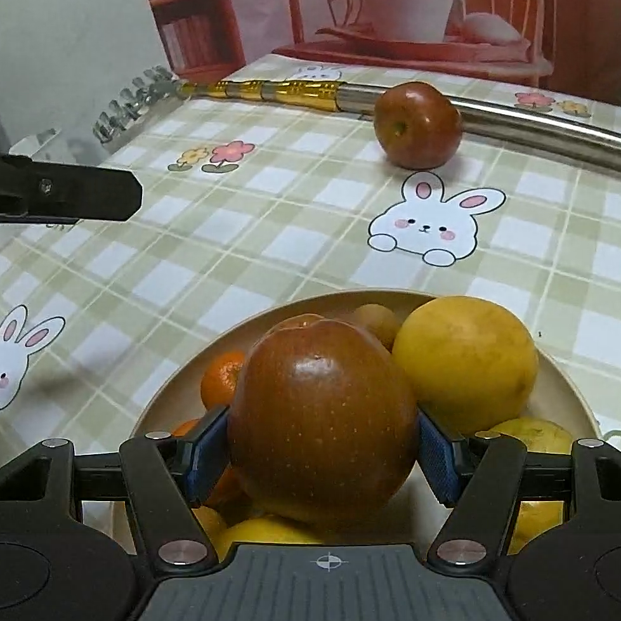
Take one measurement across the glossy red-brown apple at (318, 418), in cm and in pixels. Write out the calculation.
Actual size ≈ 5.2 cm
Endpoints: (229, 424), (417, 413)
Size in the image = √((417 - 229)² + (424 - 413)²) = 188 px
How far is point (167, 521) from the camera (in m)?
0.065
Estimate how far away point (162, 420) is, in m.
0.233
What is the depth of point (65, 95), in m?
1.335
